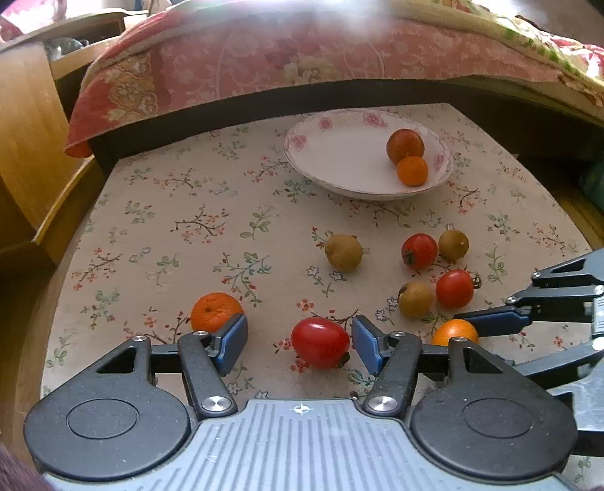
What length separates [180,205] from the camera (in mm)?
276

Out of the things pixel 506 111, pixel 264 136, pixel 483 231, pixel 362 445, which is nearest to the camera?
pixel 362 445

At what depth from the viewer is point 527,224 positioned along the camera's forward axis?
0.235 metres

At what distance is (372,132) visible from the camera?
0.330 metres

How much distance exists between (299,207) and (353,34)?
0.966ft

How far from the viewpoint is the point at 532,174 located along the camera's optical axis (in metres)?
0.653

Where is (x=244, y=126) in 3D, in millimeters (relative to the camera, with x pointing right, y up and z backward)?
(-84, 188, -376)

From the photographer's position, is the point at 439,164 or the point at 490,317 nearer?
the point at 490,317

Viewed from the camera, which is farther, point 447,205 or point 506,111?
point 506,111

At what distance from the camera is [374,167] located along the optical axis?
0.291m

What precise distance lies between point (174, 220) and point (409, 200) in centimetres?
23.6

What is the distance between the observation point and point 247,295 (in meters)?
0.205

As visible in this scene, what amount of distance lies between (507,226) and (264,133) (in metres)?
0.327

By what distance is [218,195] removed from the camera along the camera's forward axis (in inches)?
11.12

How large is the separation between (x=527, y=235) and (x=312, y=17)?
396mm

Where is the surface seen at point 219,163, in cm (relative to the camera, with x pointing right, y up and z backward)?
(-10.0, 11.2, -32.2)

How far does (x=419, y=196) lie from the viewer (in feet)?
0.879

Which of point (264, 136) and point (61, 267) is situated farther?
point (61, 267)

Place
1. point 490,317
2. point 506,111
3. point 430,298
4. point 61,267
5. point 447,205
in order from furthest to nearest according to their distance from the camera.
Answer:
point 61,267 → point 506,111 → point 447,205 → point 430,298 → point 490,317

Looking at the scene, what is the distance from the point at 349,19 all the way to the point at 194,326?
1.445ft

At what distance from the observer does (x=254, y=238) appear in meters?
0.242

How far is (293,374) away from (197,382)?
10.9 centimetres

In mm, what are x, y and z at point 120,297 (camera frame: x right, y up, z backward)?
(-155, -35, -203)
